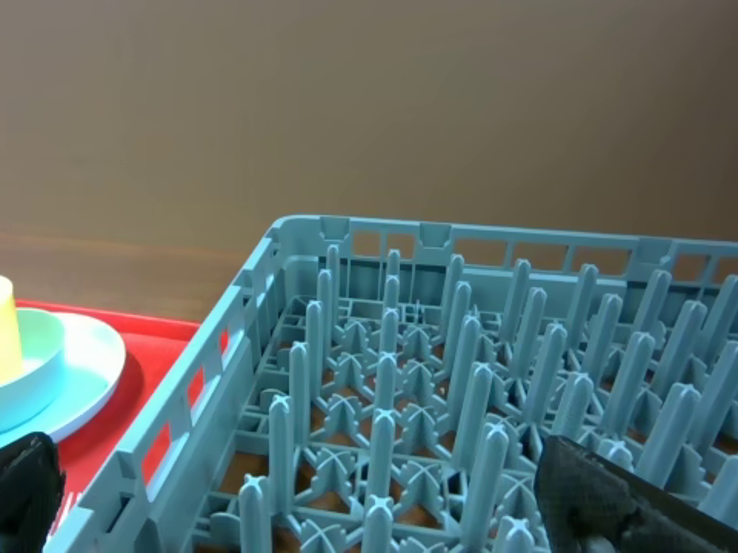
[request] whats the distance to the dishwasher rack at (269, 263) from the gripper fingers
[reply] 34 centimeters
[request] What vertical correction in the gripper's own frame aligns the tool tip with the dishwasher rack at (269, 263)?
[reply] down by 10 centimeters
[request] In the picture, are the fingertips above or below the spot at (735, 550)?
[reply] above
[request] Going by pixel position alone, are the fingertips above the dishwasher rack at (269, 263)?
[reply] no
